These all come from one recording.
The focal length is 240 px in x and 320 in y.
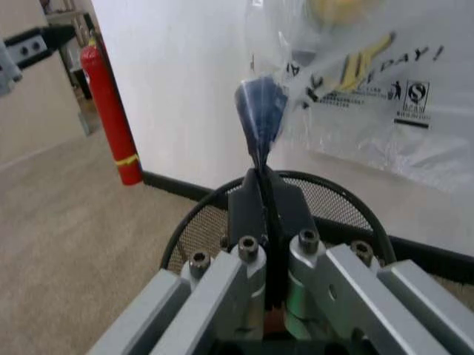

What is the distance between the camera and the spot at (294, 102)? 489 mm
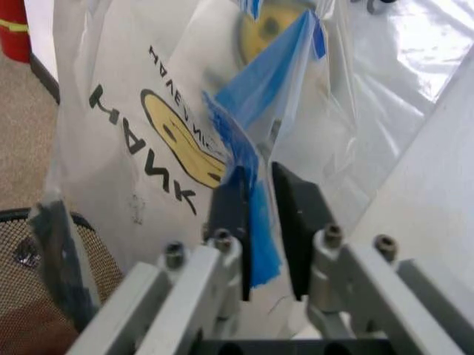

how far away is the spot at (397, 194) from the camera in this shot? 282 mm
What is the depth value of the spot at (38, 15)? 653 mm
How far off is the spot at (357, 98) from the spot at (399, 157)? 66 mm
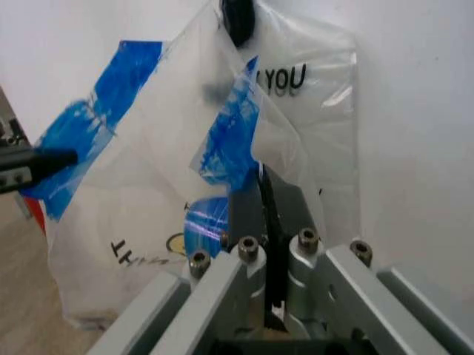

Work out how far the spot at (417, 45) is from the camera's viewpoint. 319 mm
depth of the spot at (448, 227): 392 mm
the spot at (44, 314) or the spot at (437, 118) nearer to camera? the spot at (437, 118)
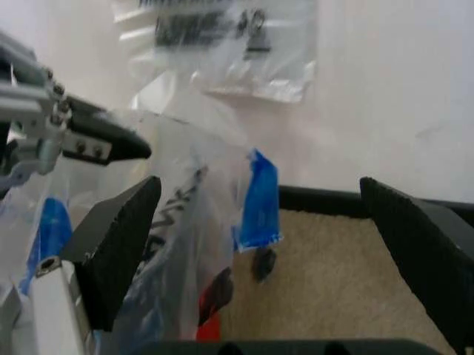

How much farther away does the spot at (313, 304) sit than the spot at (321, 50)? 57 mm
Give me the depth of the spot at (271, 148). 471 mm
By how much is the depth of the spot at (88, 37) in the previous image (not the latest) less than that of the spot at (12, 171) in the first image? 946 mm
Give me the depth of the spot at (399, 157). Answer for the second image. 257 mm
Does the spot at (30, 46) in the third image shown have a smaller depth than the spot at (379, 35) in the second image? no
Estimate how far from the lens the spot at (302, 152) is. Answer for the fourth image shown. 457 mm
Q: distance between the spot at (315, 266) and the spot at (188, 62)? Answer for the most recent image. 361 mm
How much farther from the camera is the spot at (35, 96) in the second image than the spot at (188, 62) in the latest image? 315 mm
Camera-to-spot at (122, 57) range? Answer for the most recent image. 461 mm
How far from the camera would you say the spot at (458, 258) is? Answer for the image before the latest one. 404 mm
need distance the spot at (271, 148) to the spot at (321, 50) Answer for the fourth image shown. 160 mm
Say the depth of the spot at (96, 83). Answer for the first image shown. 882 mm
